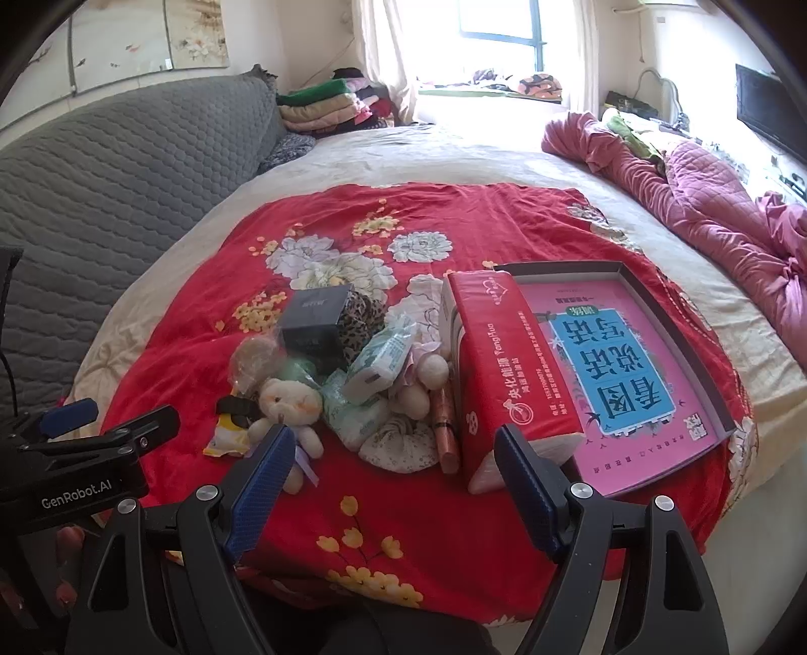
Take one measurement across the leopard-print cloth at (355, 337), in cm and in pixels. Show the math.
Real span ≈ 6.9 cm
Edges: (347, 362), (370, 298)
Span in the image = sqrt((370 - 347)^2 + (362 - 298)^2) = 68 px
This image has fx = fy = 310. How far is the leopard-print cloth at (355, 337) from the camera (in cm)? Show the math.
Distance from the camera = focal length * real span / span in the image = 310 * 6.9 / 68 = 31.5 cm
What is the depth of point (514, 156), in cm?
90.0
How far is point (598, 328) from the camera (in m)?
0.326
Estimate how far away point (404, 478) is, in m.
0.234
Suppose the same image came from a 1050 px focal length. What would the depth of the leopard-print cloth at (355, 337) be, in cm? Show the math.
Distance from the camera = focal length * real span / span in the image = 1050 * 6.9 / 68 = 106.5 cm
